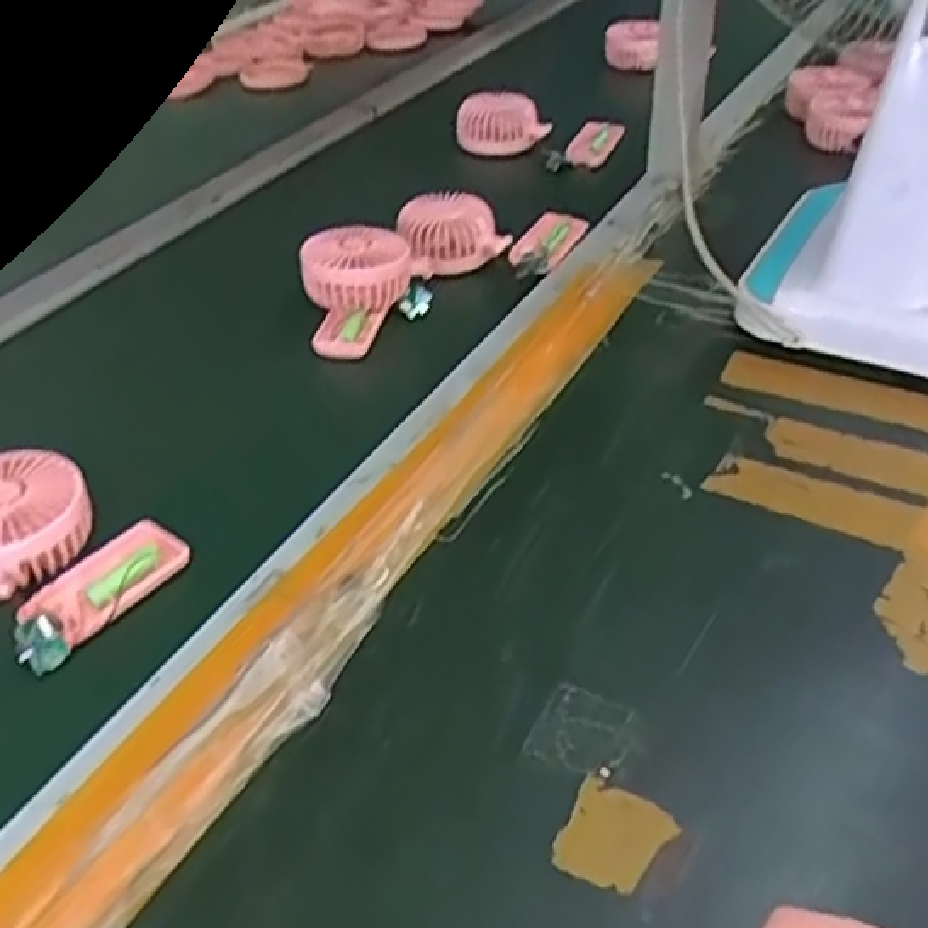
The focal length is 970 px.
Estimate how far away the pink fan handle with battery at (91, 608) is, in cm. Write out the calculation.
Opposite edges: (17, 662), (176, 536)
Actual size: about 11.8 cm
Size in the image = sqrt((176 - 17)^2 + (662 - 536)^2) = 203 px
Depth = focal length * actual size / size in the image = 970 * 11.8 / 203 = 56.4 cm
